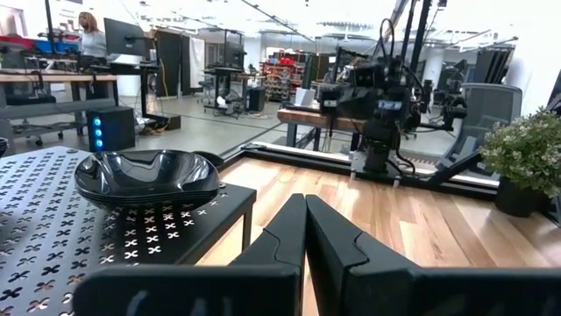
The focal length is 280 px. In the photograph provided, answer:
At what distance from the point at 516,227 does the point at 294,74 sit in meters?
5.383

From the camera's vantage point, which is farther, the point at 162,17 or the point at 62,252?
the point at 162,17

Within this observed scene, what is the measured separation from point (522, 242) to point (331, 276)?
604 millimetres

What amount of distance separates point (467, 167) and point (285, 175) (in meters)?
0.434

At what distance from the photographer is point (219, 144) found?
3.947 m

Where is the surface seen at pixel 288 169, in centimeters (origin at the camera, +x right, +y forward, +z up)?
(1.7, 75.3, -2.4)

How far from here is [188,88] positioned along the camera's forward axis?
5493mm

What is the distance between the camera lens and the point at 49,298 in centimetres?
11.6

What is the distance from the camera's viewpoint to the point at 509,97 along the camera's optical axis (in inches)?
76.64

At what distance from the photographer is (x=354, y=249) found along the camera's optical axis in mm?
65

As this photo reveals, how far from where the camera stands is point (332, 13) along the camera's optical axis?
204.54 inches

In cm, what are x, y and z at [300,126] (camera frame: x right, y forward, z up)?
(11.9, 191.4, 22.7)

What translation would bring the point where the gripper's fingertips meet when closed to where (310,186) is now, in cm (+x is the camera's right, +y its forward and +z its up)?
(5.4, 54.4, -4.0)

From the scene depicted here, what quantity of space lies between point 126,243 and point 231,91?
5.779m

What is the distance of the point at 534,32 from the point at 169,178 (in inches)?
224.57

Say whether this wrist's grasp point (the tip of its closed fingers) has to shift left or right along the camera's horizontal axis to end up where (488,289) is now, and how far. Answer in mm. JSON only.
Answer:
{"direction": "right", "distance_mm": 16}

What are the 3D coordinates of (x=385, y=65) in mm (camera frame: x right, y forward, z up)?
(218, 600, 202)

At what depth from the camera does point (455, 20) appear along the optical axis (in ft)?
14.852

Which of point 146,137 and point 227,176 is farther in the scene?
point 146,137

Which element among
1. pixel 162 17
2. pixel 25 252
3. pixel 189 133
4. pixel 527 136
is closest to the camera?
pixel 25 252

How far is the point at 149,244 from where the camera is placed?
6.12 inches

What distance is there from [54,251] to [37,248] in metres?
0.010

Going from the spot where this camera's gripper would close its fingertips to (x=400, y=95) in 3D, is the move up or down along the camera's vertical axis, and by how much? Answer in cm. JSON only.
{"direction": "up", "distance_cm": 14.2}

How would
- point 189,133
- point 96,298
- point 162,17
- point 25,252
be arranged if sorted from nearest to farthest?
point 96,298 → point 25,252 → point 189,133 → point 162,17

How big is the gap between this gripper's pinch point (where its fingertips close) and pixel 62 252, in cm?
13.1

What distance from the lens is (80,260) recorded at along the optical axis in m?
0.139

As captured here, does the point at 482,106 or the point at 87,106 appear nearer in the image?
the point at 482,106
